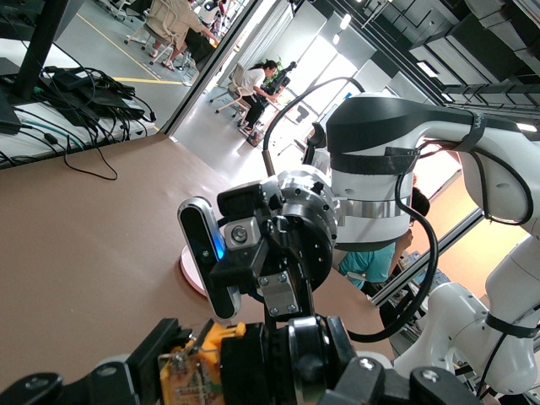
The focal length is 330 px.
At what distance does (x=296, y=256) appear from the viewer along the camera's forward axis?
28.8 centimetres

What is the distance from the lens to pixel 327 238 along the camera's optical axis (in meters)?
0.311

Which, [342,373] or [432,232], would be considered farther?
[432,232]

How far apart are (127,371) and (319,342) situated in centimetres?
6.9

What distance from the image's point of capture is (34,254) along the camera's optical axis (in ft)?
1.808

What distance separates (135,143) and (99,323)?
727mm

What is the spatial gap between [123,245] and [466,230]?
1394 mm

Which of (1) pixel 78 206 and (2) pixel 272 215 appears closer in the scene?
(2) pixel 272 215

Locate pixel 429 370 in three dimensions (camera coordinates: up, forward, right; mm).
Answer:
(-53, 104, 50)

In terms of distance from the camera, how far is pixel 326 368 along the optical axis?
0.398 ft

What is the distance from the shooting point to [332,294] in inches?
50.61

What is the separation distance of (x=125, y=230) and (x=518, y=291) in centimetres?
81.6

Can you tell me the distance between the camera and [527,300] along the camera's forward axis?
60.0 centimetres

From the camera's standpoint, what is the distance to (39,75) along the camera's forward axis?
86.4 centimetres

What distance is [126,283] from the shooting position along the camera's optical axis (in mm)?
635

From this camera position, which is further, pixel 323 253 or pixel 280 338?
pixel 323 253

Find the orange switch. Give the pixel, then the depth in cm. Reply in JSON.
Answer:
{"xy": [192, 372], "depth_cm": 12.5}

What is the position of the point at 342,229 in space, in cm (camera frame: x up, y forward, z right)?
(-2.8, 40.6, 8.6)
